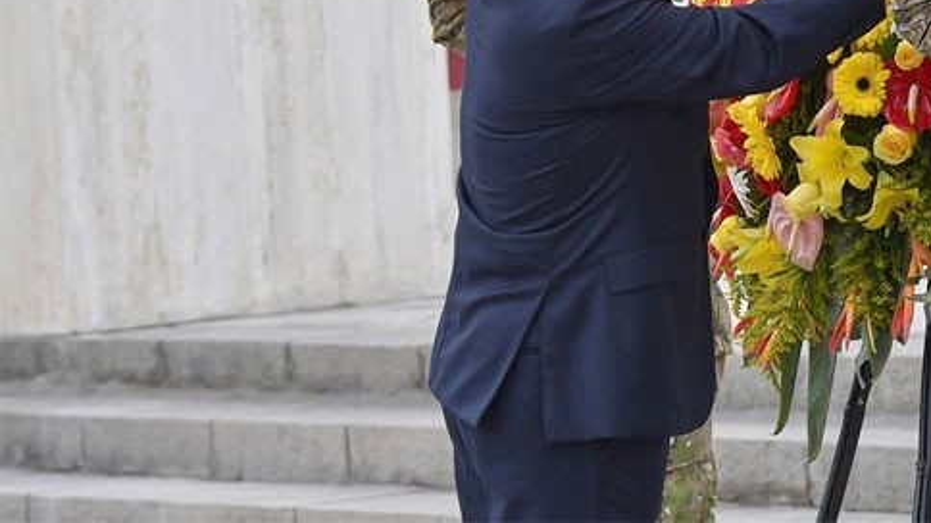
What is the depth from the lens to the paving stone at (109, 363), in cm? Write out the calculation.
Edge pixels: (66, 357), (163, 361)
Physical span across the view ≈ 36.7 cm
Span in pixels = sqrt((163 - 66)^2 + (361 - 357)^2) = 97 px
Focal length ≈ 3990 px
Distance from the camera = focal length * physical span / span in pixels = 3990 * 36.7 / 97 = 1509.6 cm
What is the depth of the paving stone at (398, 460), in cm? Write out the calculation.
Edge pixels: (348, 458), (451, 456)
Physical span across the view ≈ 33.0 cm
Span in pixels = sqrt((451 - 348)^2 + (458 - 456)^2) = 103 px
Distance from the camera = focal length * physical span / span in pixels = 3990 * 33.0 / 103 = 1278.3 cm
